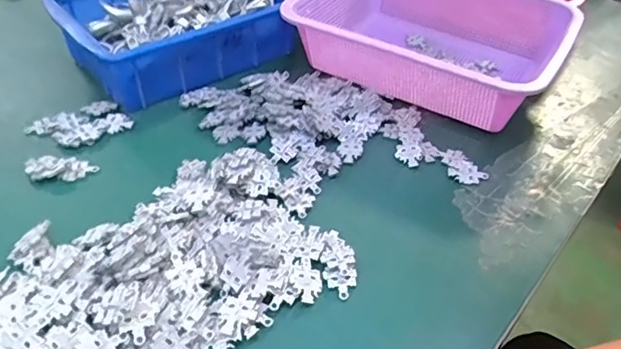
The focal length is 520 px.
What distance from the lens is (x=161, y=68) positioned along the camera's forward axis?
0.549m

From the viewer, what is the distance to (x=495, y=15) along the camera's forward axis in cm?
67.7

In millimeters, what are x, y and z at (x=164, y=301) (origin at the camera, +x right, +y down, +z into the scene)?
(-99, 87, 367)

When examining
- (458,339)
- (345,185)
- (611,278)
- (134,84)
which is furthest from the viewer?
(611,278)

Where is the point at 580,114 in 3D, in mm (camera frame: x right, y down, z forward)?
(311, -70, 572)

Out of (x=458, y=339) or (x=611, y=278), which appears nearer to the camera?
(x=458, y=339)

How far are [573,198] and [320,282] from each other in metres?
0.259

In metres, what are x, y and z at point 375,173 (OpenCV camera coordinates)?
(0.064, -0.001, 0.502)

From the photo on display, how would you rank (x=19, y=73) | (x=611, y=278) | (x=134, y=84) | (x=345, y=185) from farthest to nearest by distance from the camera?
(x=611, y=278)
(x=19, y=73)
(x=134, y=84)
(x=345, y=185)

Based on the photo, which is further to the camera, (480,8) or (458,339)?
(480,8)

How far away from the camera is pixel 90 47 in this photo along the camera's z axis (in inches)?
20.87

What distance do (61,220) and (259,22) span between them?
0.303 metres

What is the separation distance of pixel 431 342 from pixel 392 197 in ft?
0.474

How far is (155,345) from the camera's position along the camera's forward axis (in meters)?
0.351

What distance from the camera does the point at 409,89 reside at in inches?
21.74

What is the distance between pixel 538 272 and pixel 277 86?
32.2 cm

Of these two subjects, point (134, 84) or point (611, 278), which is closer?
point (134, 84)

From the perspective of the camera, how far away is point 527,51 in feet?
2.103

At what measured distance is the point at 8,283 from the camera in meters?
0.388

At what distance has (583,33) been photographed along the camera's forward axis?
745mm

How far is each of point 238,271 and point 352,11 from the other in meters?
0.397

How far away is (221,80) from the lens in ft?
2.000
